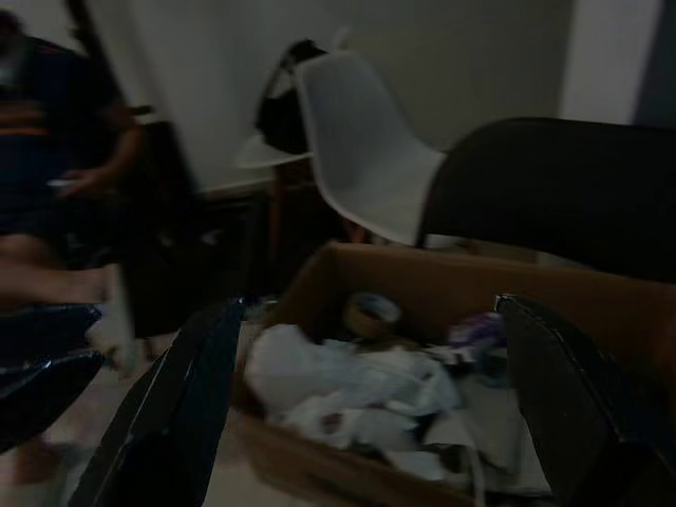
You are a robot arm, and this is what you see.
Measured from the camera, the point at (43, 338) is 0.172 m away.
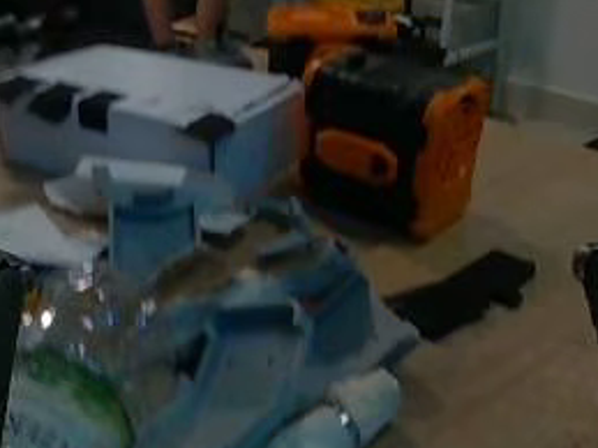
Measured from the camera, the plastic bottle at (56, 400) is 0.288 m away.
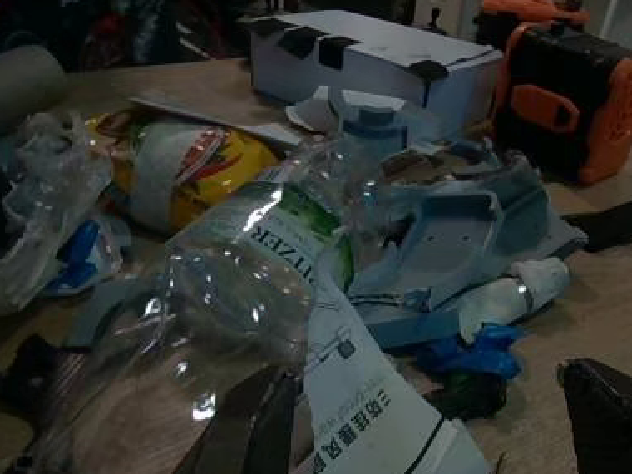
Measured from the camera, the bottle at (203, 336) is 0.212 m away.
